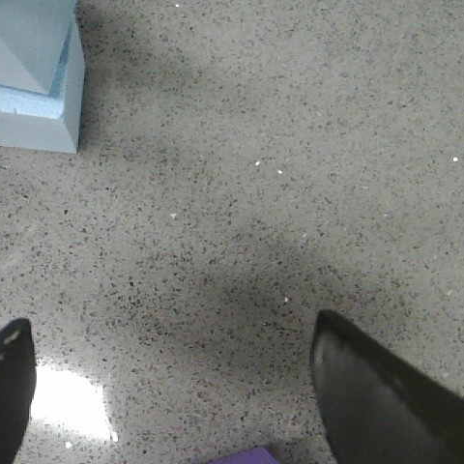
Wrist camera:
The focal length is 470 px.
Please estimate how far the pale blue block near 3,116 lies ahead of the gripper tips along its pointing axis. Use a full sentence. The gripper's remaining advance to be level with the pale blue block near 3,116 is 15.1 centimeters.
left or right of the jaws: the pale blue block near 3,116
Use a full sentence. For alignment with the pale blue block near 3,116, the direction of travel is left.
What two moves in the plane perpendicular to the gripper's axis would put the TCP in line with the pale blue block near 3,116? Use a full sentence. To line the gripper up with the pale blue block near 3,116 in its own frame, it should move 9.1 centimeters to the left and 3.5 centimeters up.
